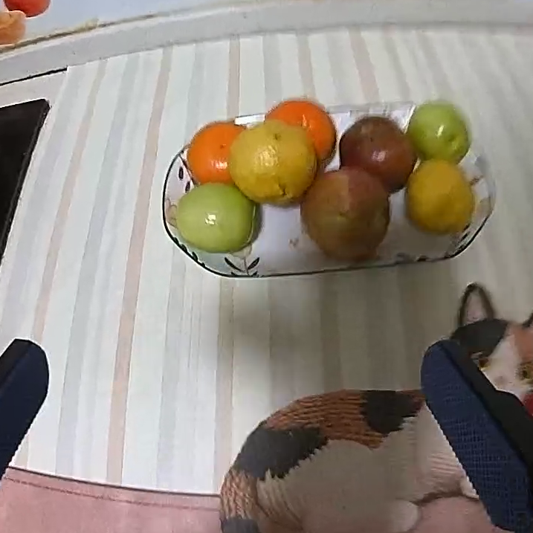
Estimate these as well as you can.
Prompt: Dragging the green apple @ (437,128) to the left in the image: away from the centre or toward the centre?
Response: Toward the centre.

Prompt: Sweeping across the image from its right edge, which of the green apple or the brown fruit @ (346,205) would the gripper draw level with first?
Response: The green apple.

